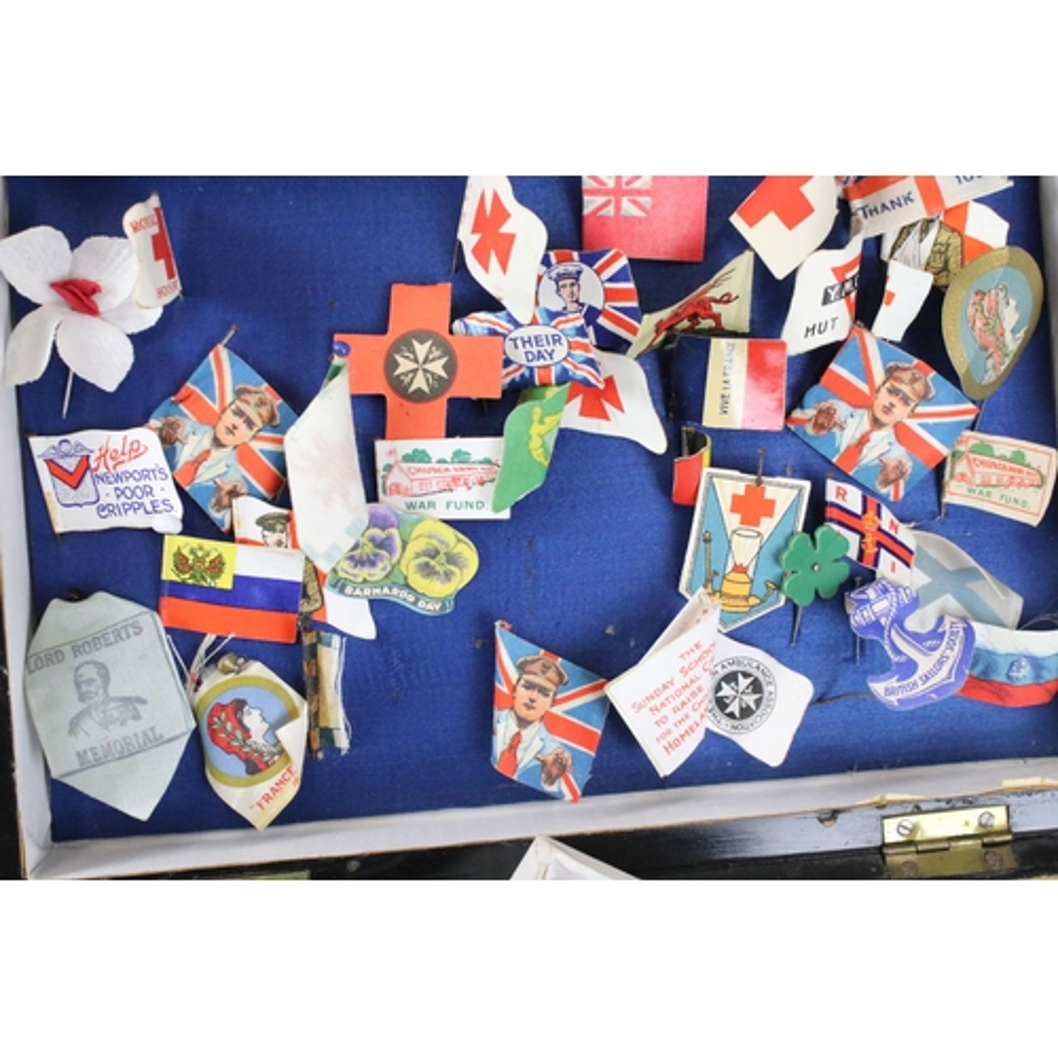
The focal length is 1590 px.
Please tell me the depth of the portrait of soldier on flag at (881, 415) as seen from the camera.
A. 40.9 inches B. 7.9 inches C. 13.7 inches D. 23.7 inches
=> C. 13.7 inches
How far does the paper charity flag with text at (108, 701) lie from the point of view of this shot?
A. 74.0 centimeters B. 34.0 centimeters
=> B. 34.0 centimeters
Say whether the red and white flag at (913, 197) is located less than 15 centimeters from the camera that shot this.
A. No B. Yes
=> A. No
